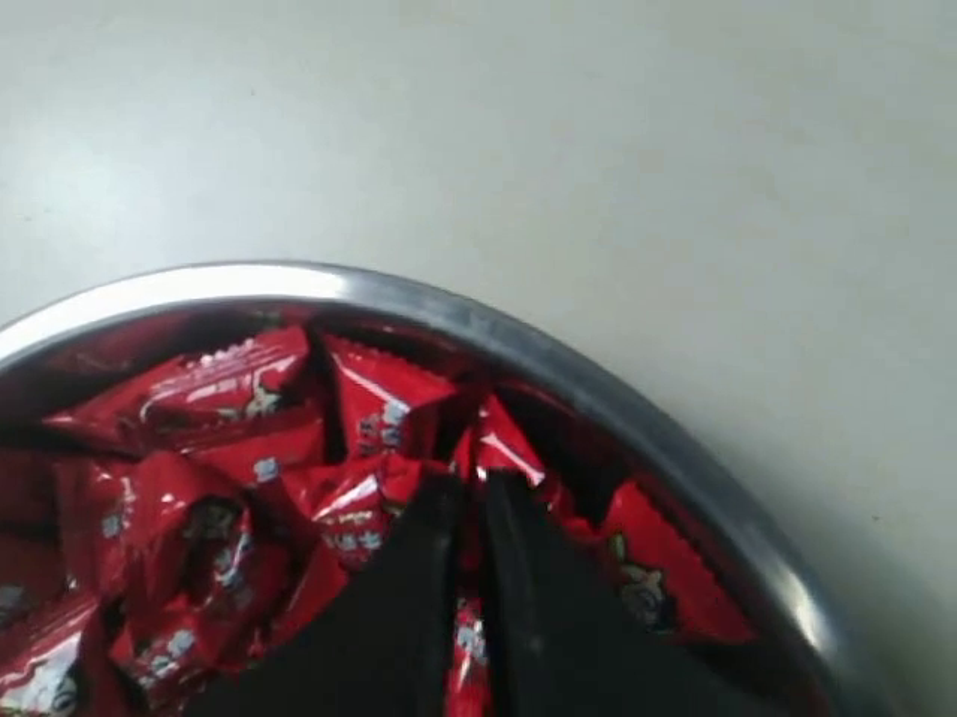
To aim the TCP right at the red candy at (669, 590), is that up or down in the image? Tell me briefly. Answer: Shift down, then it points at the red candy at (669, 590).
Tell me the sideways distance I'd have to cover to line up with the red candy at (669, 590). Tell me briefly. Answer: Roughly 3.2 centimetres right.
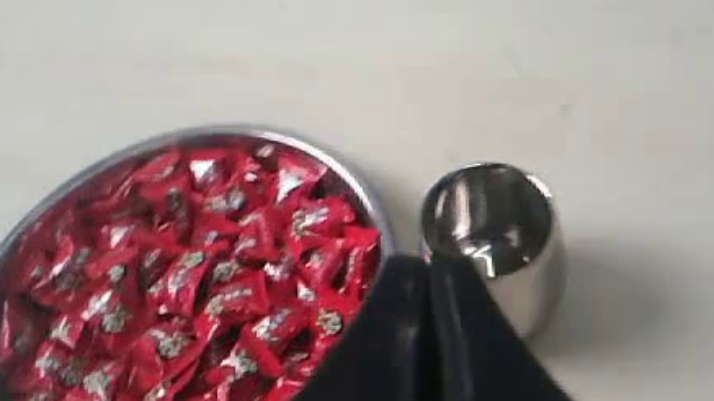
Tell me the sideways distance I'd have to cover to line up with the small steel cup at (487, 213). Tell me briefly. Answer: Roughly 3.2 centimetres right.
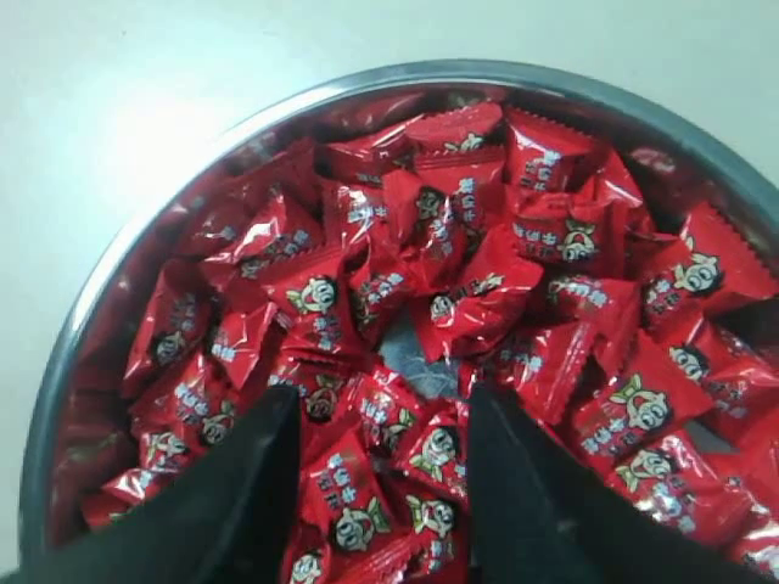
Tell me the sideways distance I'd have to cover to line up with the red candy at (666, 479). Tell me briefly. Answer: Roughly 7.3 centimetres right.
